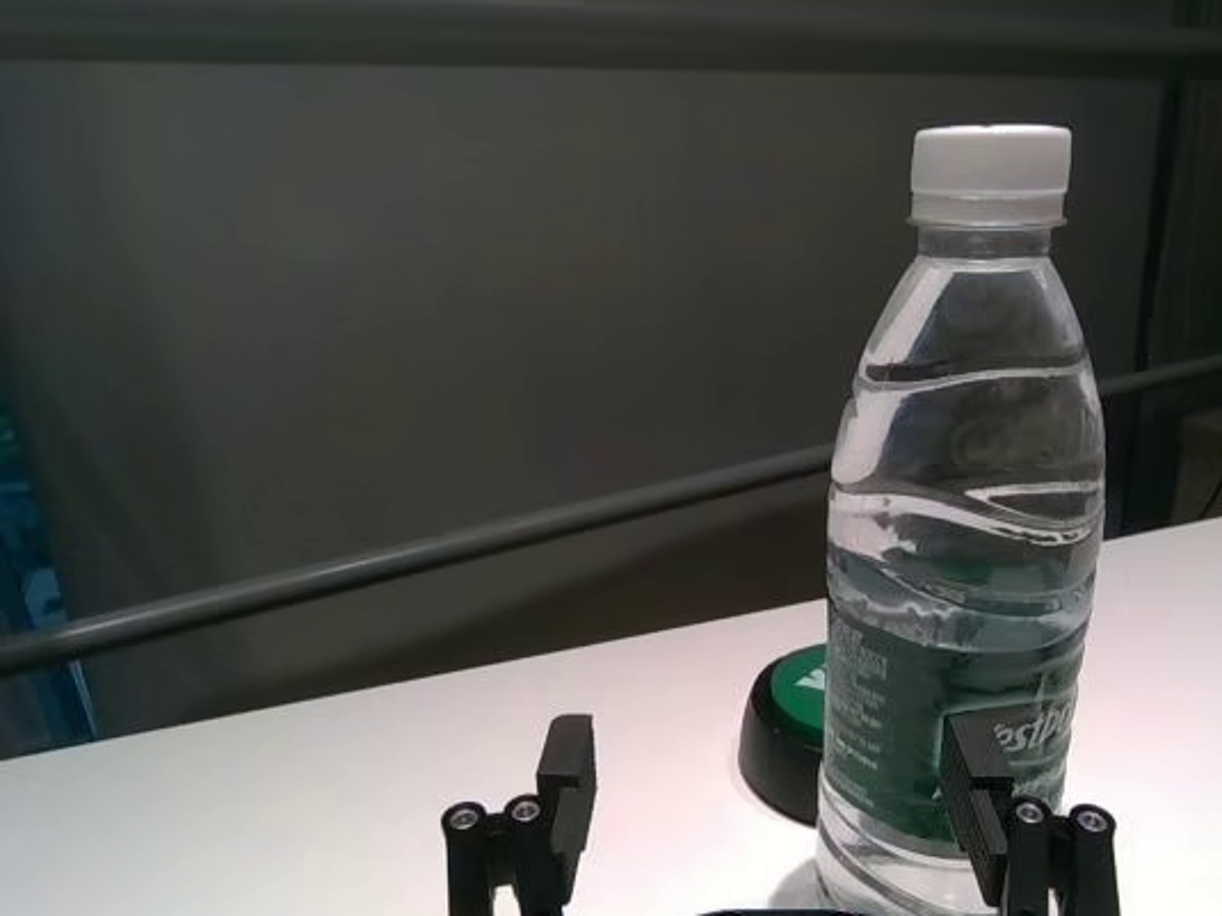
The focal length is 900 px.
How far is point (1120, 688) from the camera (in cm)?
40.1
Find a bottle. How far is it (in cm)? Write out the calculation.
Pixel: (967, 464)
Opposite edges: (831, 523), (1100, 533)
Span in pixels = √((1100 - 831)² + (533 - 523)²) = 269 px
True span ≈ 6.2 cm
Distance = focal length · true span / span in pixels = 900 · 6.2 / 269 = 20.7 cm
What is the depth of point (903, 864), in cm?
23.1
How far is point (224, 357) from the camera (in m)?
0.72
